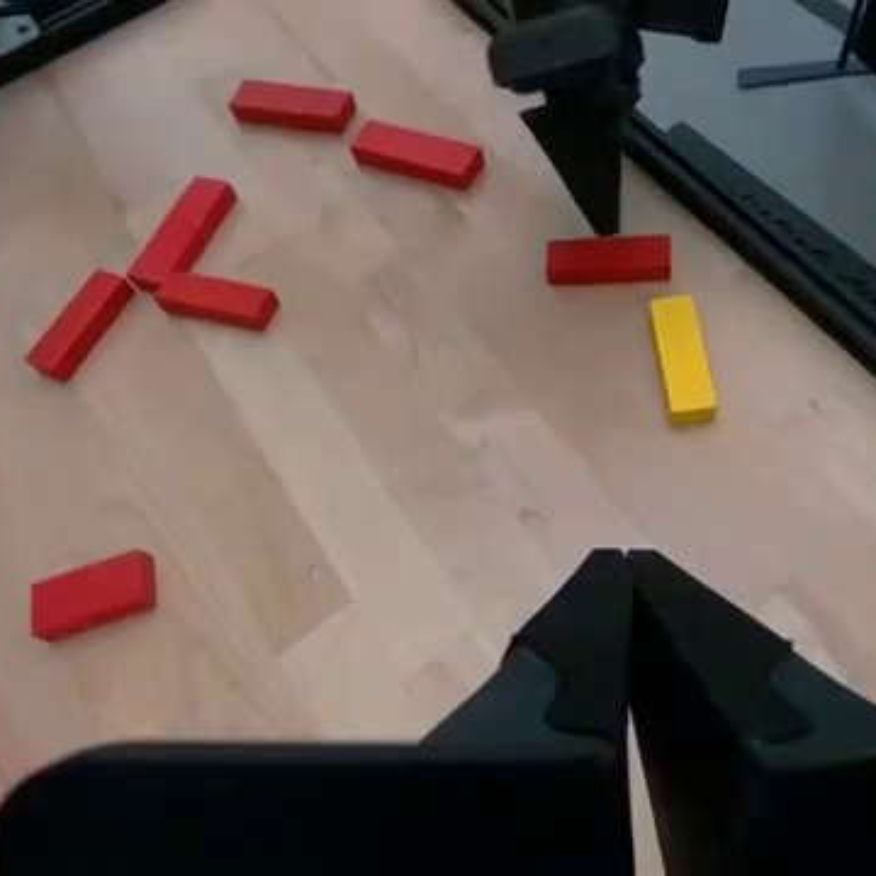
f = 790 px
Q1. I'd like the real length of the red block at (x=103, y=592), please.
A1. 6.6 cm

Q2. How much is the width of the red block at (x=103, y=592)?
A2. 3.3 cm

Q3. I need the actual distance from the red block at (x=103, y=592) to the yellow block at (x=677, y=327), not the on-screen one.
A3. 34.7 cm

Q4. How far away does the yellow block at (x=677, y=327) sit from the point where this was shot?
A4. 45.5 cm

